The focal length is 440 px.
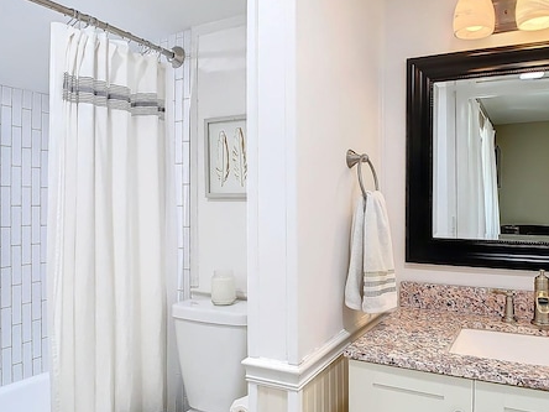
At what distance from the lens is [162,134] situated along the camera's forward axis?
211 cm

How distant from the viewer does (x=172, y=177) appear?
88.0 inches

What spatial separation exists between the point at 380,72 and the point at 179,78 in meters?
1.03

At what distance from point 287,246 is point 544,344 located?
91 centimetres

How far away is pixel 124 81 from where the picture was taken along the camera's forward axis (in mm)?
1965

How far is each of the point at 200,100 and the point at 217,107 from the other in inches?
4.2

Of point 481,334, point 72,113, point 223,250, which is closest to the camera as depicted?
point 481,334

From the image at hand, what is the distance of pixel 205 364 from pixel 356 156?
1064mm

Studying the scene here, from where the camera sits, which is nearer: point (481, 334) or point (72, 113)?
point (481, 334)

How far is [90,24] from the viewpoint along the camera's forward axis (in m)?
1.81

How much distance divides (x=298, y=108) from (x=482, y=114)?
845 millimetres

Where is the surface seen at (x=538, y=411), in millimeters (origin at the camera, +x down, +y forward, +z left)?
(505, 1024, -649)

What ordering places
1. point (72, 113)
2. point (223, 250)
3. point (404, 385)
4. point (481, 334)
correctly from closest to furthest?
point (404, 385) < point (481, 334) < point (72, 113) < point (223, 250)

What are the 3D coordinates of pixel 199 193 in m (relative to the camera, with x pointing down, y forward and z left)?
(-0.06, 2.22, 0.36)

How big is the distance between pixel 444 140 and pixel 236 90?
3.17 ft

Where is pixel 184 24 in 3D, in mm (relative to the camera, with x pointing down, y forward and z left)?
(-876, 2235, 427)

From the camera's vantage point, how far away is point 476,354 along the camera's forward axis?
1362 millimetres

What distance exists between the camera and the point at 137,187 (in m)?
2.01

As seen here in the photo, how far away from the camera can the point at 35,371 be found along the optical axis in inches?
111

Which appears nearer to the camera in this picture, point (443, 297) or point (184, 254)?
point (443, 297)

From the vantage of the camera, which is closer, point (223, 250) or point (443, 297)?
point (443, 297)

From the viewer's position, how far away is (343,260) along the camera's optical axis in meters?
1.51

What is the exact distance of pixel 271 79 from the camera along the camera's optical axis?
1.25 m
